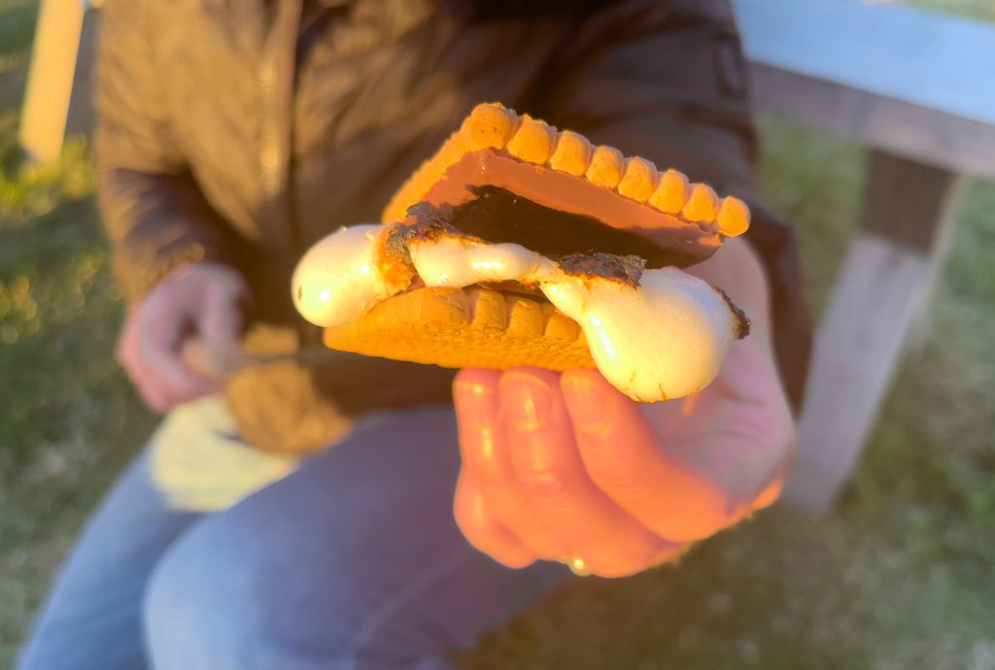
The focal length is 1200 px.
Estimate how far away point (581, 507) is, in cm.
29.2
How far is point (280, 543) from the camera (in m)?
0.372
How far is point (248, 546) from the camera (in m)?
0.372
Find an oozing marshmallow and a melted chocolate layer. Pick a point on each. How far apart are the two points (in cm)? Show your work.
Oozing marshmallow: at (607, 312), depth ~ 25.5 cm
Melted chocolate layer: at (575, 203), depth ~ 25.9 cm
Gap across the image ~ 2.5 cm
Depth gap = 25.9 - 25.5 = 0.4 cm
Total distance = sqrt(gap across the image**2 + depth gap**2) = sqrt(2.5**2 + 0.4**2) = 2.5 cm
